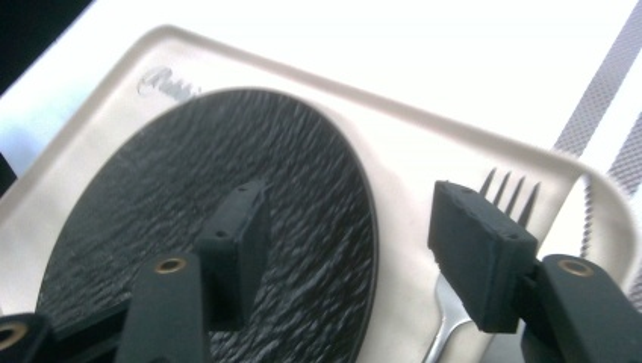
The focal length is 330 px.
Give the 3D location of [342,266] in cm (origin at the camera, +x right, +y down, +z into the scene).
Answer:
(1.0, 4.0, 15.3)

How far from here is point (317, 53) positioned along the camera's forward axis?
0.24 meters

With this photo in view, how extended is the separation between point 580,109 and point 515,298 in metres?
0.13

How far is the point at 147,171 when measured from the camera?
0.23 meters

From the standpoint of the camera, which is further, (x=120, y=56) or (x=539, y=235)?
(x=120, y=56)

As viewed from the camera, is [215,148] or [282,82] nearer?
[215,148]

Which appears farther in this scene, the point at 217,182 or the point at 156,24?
the point at 156,24

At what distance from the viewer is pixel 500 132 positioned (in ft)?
0.51

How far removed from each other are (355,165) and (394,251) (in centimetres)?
4.7

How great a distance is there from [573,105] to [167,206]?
0.23 metres

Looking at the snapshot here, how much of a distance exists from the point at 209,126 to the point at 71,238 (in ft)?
0.41

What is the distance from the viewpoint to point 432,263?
15.0 cm

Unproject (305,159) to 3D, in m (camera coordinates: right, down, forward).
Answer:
(-0.009, -0.012, 0.183)

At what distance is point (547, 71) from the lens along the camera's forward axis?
17.2 cm

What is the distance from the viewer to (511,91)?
0.573 feet

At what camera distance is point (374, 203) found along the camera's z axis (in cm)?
16.2

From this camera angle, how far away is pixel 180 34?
292mm

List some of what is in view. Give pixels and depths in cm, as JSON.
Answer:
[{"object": "dark plate", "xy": [165, 200], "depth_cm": 21.0}, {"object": "fork", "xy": [451, 307], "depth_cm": 14.0}, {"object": "pale beige tray", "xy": [424, 152], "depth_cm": 17.3}]
